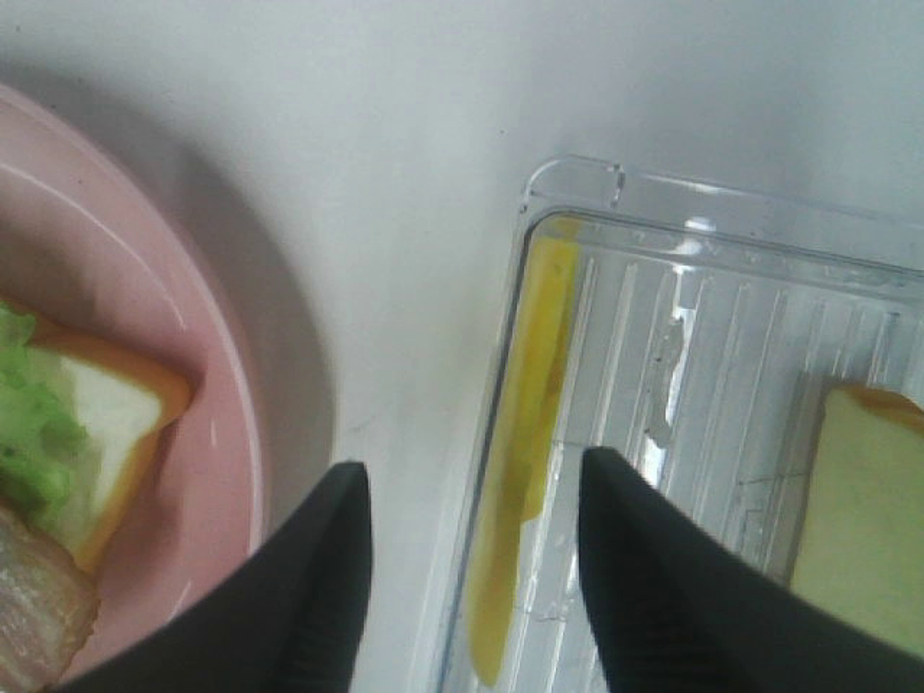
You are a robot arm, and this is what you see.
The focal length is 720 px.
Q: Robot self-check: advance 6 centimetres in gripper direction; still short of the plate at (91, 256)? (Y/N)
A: Y
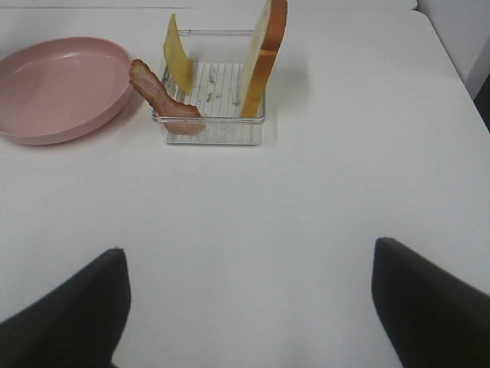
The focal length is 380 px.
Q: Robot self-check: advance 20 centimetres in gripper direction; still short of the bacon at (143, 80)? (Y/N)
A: Y
